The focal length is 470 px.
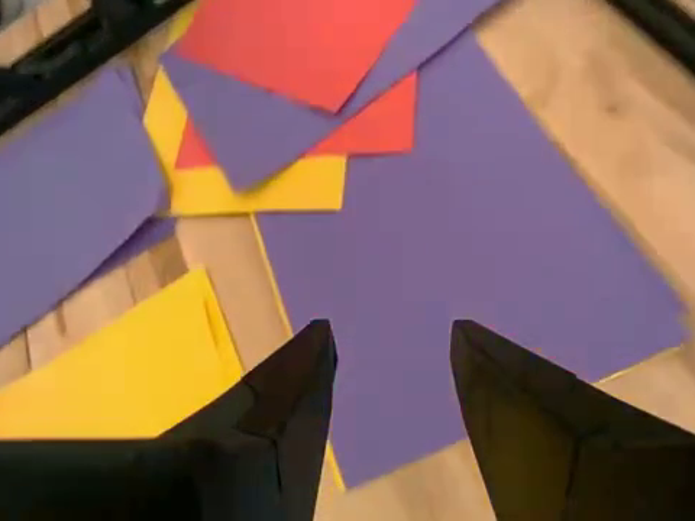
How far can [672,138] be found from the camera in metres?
0.31

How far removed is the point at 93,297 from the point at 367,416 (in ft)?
0.92

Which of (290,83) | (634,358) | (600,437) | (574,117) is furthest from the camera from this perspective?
(290,83)

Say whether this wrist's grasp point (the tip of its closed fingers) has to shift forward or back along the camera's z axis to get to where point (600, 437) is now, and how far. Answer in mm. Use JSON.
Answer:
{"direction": "back", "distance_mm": 53}

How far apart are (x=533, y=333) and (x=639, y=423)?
25.7 centimetres

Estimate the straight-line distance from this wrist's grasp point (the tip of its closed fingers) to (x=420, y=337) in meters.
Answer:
0.22

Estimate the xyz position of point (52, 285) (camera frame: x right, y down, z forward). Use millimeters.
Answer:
(-279, 24, 446)

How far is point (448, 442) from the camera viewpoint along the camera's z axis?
0.30 m

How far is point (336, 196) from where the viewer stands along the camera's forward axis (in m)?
0.38

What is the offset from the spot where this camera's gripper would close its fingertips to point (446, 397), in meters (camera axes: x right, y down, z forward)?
(0.053, 0.071, 0.197)

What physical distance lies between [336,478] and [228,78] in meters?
0.38

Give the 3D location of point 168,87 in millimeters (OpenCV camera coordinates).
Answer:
(-186, -181, 489)

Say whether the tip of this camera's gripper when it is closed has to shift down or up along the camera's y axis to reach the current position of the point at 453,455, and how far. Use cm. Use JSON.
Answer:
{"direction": "down", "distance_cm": 10.4}

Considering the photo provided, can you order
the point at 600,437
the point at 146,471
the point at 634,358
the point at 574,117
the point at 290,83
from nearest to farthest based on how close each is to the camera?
the point at 146,471 < the point at 600,437 < the point at 634,358 < the point at 574,117 < the point at 290,83

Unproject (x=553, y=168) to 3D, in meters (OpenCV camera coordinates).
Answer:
(0.148, -0.066, 0.333)

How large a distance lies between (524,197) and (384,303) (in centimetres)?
12.6

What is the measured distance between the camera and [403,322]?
0.33 metres

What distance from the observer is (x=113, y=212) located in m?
0.45

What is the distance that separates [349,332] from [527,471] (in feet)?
0.90

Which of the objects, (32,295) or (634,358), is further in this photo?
(32,295)

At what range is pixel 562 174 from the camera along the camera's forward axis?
0.33m

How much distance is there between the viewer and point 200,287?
39.5cm

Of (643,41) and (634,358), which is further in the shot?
(643,41)

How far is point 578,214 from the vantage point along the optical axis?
0.32m

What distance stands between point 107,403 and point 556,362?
34.6 centimetres

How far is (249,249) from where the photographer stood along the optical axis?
15.49 inches

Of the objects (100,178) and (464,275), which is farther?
(100,178)
